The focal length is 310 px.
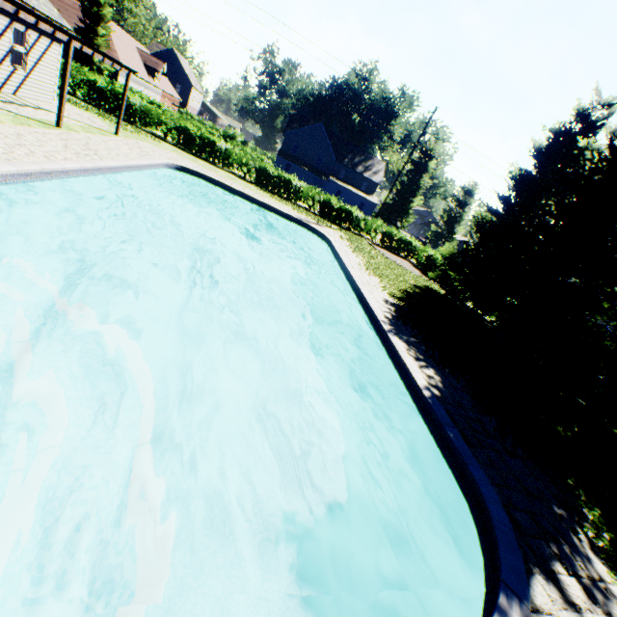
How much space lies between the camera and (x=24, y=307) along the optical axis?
604 centimetres

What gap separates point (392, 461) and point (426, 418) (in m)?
1.30

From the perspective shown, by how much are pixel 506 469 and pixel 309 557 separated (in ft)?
12.2

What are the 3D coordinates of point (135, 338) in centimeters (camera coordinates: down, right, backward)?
(72, -413, -736)

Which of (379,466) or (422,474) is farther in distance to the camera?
(379,466)

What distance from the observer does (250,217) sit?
1978 centimetres

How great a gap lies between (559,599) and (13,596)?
5832 mm

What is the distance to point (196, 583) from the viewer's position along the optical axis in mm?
3830

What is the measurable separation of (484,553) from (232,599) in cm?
330

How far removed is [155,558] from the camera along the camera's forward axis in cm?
387

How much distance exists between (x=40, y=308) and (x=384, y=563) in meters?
7.99

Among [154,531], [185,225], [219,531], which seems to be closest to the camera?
[154,531]

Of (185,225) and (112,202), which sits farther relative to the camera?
(185,225)

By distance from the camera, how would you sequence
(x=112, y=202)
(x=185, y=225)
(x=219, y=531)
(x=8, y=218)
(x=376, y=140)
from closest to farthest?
(x=219, y=531) → (x=8, y=218) → (x=112, y=202) → (x=185, y=225) → (x=376, y=140)

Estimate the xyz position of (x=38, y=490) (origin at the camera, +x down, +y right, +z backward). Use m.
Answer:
(2.20, -3.27, -3.73)

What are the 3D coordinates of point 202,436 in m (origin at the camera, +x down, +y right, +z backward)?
(2.40, -1.98, -5.79)

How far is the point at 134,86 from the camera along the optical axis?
139ft

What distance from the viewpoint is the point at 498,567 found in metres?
3.62

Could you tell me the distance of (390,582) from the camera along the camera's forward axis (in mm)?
4934

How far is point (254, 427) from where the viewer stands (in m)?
6.57

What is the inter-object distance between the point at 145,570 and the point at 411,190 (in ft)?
185

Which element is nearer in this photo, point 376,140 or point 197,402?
point 197,402

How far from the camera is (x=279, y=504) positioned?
5.26m
